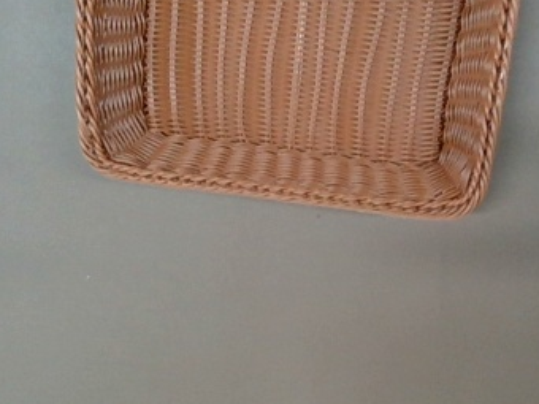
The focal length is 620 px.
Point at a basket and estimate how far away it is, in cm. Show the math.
Position in the image: (295, 40)
Endpoints: (78, 12), (507, 66)
Size in the image = √((507 − 78)² + (66 − 12)²) = 432 px
Actual size ≈ 34.5 cm
Depth = focal length × actual size ÷ size in the image = 620 × 34.5 ÷ 432 = 49.5 cm
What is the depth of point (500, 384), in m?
0.63
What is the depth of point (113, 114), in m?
0.53
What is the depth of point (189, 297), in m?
0.61
